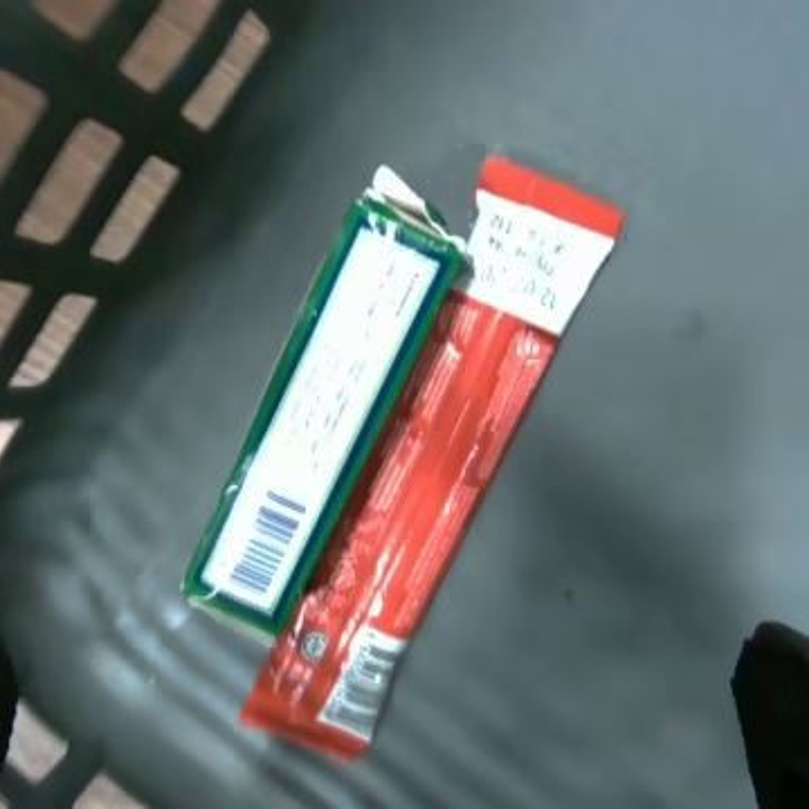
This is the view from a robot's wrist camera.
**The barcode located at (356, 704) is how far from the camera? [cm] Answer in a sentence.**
The barcode located at (356, 704) lies at roughly 19.0 centimetres from the camera.

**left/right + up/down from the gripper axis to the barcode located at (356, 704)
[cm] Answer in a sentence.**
In its own frame, the gripper should go toward the barcode located at (356, 704) by 0.5 centimetres to the left and 8.1 centimetres down.

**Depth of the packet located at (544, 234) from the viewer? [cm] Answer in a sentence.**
As far as I can tell, the packet located at (544, 234) is 16.9 centimetres from the camera.

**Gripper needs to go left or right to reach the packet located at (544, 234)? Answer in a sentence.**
To line up with the packet located at (544, 234), the gripper must shift right.

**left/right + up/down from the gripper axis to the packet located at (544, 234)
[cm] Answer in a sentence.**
To line the gripper up with the packet located at (544, 234) in its own frame, it should move 3.9 centimetres to the right and 3.4 centimetres up.

